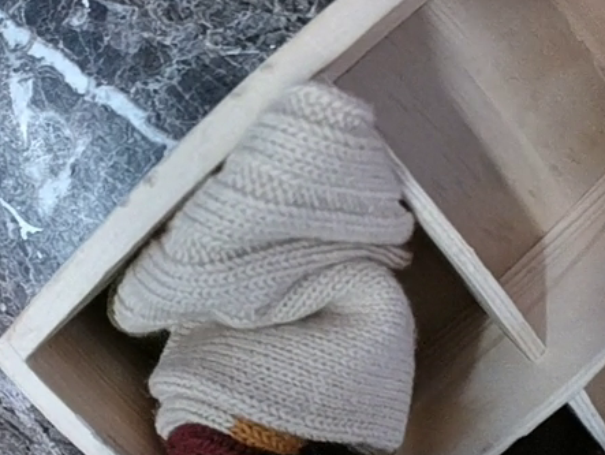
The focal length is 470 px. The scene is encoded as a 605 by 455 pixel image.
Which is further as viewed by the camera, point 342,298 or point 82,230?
point 82,230

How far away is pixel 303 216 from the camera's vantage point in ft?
0.23

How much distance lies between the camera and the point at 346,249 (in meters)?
0.07

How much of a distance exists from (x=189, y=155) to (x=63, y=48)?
0.08m

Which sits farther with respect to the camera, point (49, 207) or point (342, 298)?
point (49, 207)

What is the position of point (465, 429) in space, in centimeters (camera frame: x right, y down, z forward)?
(3.4, 4.2, 8.8)

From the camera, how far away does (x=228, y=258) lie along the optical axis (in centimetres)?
7.2

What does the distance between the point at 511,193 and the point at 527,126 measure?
0.02 m

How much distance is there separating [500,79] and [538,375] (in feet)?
0.25

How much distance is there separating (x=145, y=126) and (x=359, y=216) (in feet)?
0.24

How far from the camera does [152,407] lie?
0.10 m

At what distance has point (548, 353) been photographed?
86 millimetres

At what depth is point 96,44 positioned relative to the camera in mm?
114

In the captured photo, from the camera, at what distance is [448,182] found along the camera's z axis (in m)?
0.12

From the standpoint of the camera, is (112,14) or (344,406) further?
(112,14)

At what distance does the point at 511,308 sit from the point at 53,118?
126mm

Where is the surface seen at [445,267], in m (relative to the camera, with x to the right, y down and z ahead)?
(0.040, 0.011, 0.125)

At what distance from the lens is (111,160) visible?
0.12 meters

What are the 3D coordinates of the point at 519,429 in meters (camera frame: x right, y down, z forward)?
(0.041, 0.039, 0.077)

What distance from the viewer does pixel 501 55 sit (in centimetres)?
11.4

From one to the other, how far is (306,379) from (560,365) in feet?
0.17
